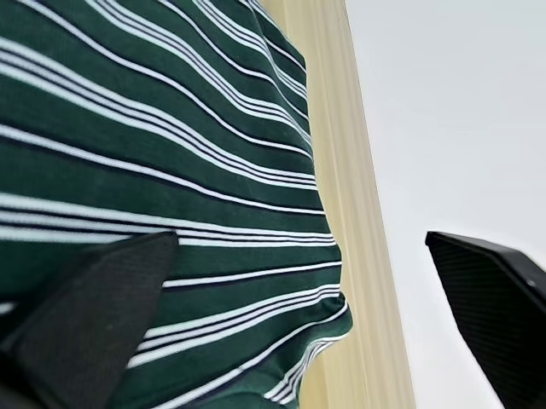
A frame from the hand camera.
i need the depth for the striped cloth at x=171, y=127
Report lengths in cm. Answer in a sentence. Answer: The distance between the lens and the striped cloth at x=171, y=127 is 10.5 centimetres.
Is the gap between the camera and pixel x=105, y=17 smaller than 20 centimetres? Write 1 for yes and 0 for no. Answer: 1
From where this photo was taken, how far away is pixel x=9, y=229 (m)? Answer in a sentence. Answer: The camera sees pixel x=9, y=229 at a depth of 0.074 metres.
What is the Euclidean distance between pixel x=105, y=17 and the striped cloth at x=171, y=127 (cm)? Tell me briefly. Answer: Straight-line distance, pixel x=105, y=17 to the striped cloth at x=171, y=127: 4.9 centimetres.
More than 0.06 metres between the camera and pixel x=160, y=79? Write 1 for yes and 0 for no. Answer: 1
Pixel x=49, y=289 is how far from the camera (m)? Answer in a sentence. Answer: Pixel x=49, y=289 sits 0.049 metres from the camera.
